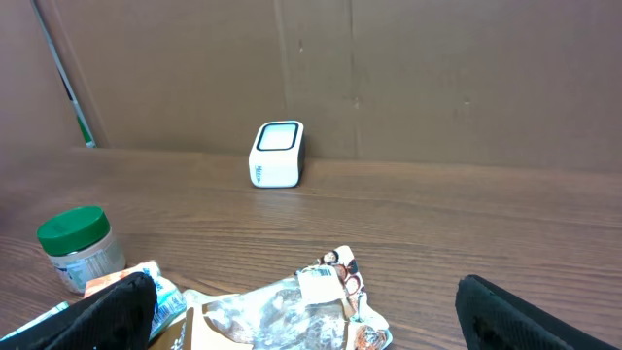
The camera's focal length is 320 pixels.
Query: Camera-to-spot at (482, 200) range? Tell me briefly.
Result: Estimated at 461 mm.
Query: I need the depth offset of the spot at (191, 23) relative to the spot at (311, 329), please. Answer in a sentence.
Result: That's about 396 mm.
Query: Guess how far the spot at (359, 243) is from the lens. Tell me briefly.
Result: Estimated at 405 mm.
